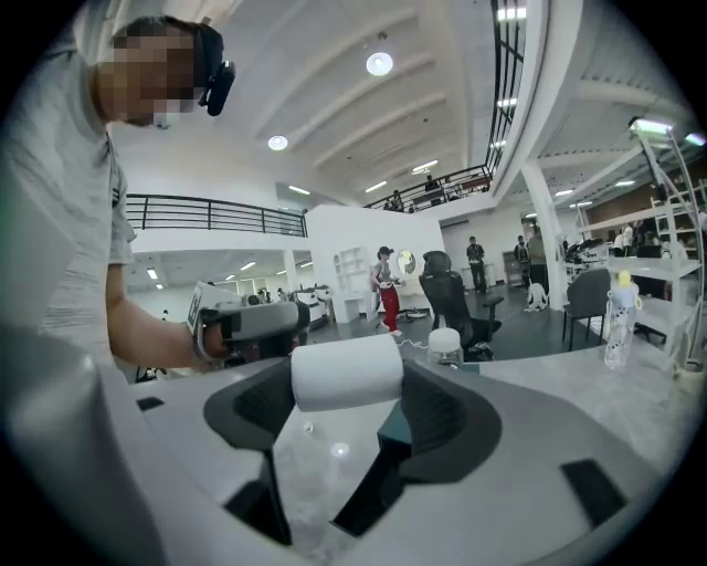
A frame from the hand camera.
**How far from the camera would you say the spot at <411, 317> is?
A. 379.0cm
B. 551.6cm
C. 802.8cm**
A.

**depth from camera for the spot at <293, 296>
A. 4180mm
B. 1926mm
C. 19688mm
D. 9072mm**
A.

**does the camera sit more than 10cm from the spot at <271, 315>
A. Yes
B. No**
A.

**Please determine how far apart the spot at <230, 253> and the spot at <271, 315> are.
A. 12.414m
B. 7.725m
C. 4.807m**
C.

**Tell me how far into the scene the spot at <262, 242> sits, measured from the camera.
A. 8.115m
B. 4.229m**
B.

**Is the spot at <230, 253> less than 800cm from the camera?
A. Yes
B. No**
A.

